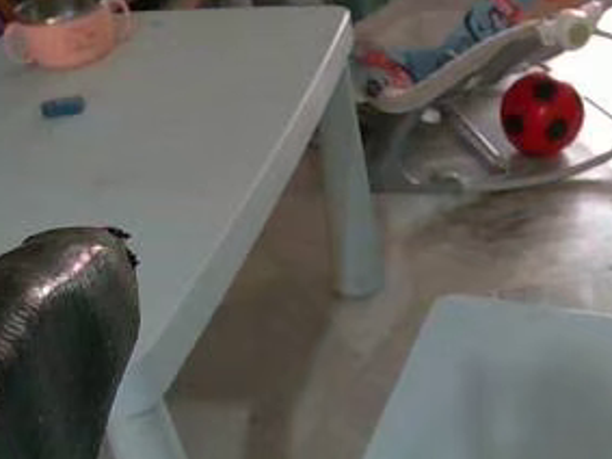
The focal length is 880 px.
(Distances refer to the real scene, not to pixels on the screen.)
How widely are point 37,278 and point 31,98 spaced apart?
1.011 meters

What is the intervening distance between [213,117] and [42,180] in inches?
7.28

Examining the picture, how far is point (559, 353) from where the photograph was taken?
79.9 centimetres

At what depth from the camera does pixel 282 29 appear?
112.3cm

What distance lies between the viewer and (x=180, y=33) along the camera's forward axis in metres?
1.152

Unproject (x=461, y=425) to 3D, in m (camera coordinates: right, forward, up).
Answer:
(0.134, 0.745, -0.167)

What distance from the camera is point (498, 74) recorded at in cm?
148.3

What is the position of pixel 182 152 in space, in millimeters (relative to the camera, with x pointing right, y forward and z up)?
(-122, 876, 77)

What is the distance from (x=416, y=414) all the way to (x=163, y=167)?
33.6cm

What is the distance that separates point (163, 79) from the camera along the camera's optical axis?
103.5 cm

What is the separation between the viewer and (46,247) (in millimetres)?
92

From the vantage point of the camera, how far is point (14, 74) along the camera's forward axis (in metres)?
1.110

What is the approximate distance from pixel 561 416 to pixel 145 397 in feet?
1.149

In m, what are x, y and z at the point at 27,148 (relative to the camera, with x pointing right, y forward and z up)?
(-0.291, 0.930, 0.085)

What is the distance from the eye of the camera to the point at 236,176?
82.7cm

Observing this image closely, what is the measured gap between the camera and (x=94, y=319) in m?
0.091
